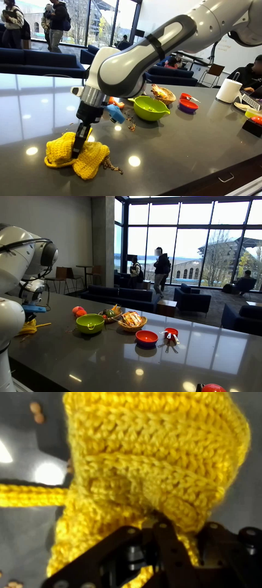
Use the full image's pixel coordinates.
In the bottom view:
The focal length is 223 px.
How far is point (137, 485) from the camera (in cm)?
12.7
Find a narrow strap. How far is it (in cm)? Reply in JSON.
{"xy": [2, 496], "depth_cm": 14.3}
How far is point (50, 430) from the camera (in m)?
0.14
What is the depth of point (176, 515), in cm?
12.7
